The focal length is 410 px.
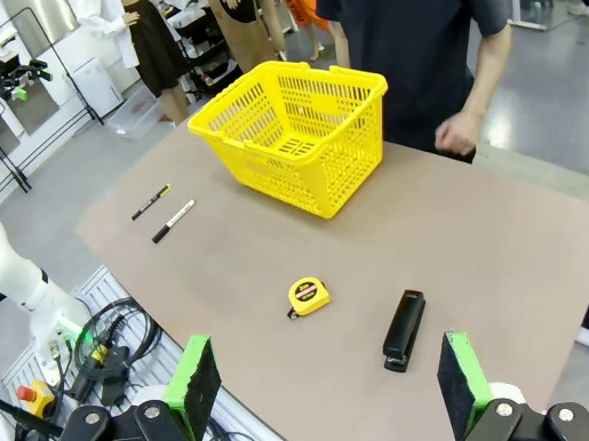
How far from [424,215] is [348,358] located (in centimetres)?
29.4

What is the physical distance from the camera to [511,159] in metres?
1.93

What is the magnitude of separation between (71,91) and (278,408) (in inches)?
163.64

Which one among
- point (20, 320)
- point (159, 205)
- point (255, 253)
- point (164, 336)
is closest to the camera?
point (255, 253)

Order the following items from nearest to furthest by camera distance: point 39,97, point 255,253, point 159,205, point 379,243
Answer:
point 379,243, point 255,253, point 159,205, point 39,97

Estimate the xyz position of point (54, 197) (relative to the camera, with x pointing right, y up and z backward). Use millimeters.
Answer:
(-2027, 190, -3105)

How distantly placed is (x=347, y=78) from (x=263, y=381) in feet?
1.85

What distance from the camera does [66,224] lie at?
107.83 inches

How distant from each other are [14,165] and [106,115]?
1.09 meters

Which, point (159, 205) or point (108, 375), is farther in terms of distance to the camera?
point (159, 205)

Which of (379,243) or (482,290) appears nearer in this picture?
(482,290)

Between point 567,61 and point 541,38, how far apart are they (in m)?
0.40

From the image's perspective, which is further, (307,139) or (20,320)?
(20,320)

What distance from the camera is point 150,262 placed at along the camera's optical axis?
876mm

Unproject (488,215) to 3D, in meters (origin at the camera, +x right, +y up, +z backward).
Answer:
(0.339, 0.008, -0.673)

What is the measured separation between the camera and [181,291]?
2.590ft

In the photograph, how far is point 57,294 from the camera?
0.94 m

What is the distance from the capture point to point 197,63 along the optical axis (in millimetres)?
3030

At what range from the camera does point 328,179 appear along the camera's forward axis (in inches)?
27.81

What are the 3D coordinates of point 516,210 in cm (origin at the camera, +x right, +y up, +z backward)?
(38.7, 1.6, -65.6)

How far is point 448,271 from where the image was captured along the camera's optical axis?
0.63 m

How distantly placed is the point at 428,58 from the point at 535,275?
0.52 metres

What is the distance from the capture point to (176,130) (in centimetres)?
124.4
